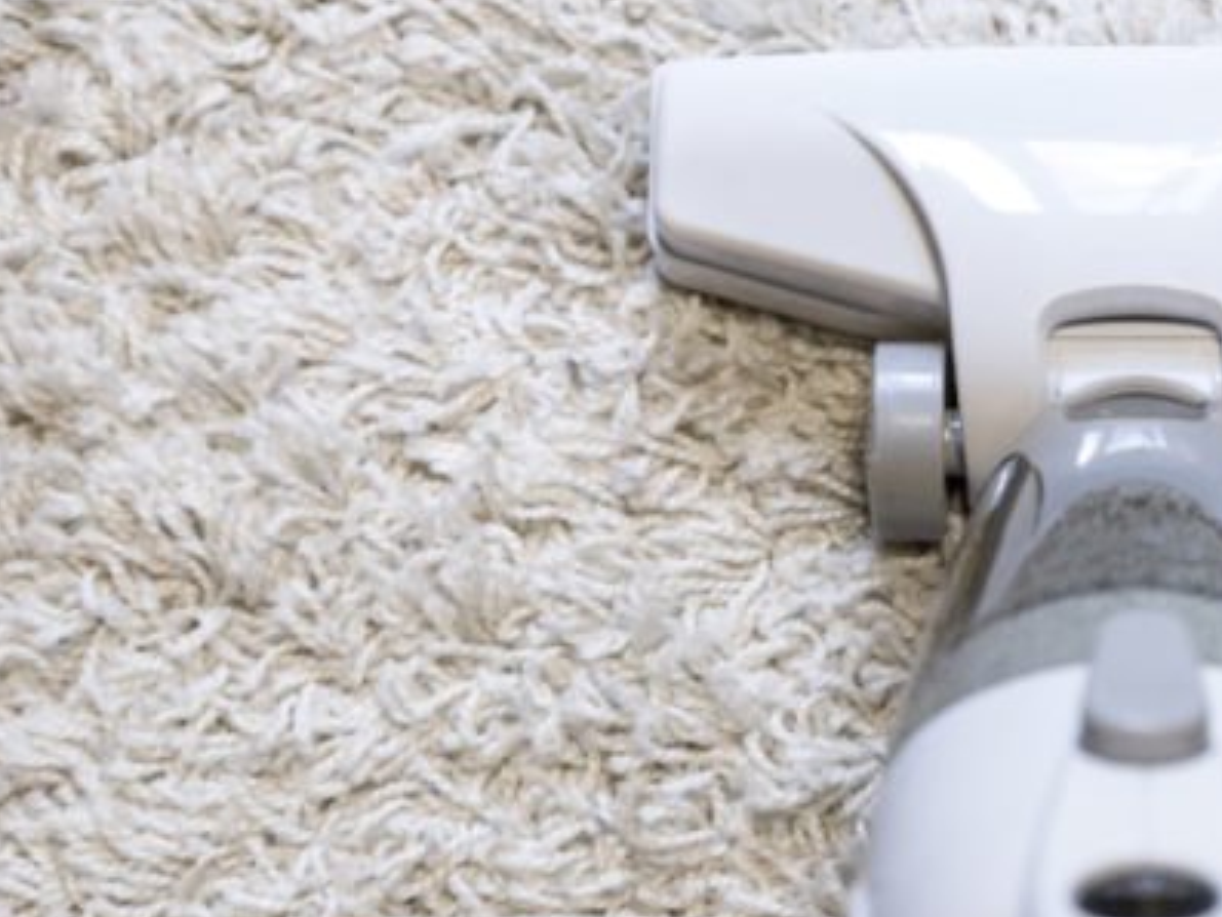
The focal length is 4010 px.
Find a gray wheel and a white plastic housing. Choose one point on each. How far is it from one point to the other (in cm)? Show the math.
Gray wheel: at (906, 444), depth ≈ 102.6 cm
White plastic housing: at (1131, 198), depth ≈ 102.8 cm
Difference across the image ≈ 8.5 cm
Depth difference = 102.8 − 102.6 = 0.2 cm
Distance = √(difference across the image² + depth difference²) = √(8.5² + 0.2²) = 8.5 cm
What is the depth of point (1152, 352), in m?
1.03
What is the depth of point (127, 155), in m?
1.09
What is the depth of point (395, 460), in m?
1.07
